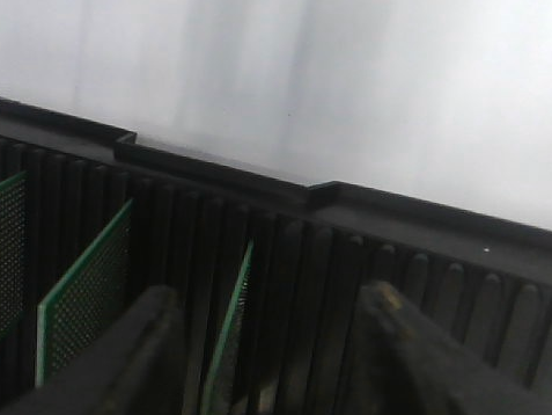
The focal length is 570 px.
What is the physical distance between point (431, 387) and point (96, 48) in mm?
204

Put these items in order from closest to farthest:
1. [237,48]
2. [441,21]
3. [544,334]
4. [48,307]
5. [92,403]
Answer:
1. [92,403]
2. [48,307]
3. [544,334]
4. [441,21]
5. [237,48]

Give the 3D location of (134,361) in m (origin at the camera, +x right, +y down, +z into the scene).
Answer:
(-0.020, 0.022, 0.083)

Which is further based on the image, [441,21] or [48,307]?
[441,21]

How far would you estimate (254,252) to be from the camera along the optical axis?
0.18m

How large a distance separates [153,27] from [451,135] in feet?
0.40

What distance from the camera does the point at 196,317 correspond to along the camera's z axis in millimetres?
189

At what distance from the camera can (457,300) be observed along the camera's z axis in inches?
6.23

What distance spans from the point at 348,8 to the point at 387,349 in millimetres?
138

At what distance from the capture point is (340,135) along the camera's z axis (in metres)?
0.20

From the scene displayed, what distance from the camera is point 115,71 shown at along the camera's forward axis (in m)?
0.23

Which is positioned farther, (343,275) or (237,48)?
(237,48)

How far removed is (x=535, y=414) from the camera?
6.9 centimetres

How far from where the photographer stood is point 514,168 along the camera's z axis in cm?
18.2

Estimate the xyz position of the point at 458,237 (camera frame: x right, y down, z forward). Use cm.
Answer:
(5.6, 0.9, 17.7)

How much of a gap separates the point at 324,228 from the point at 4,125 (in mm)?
140

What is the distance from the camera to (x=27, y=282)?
0.21 meters

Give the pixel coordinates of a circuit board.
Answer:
(223, 385)
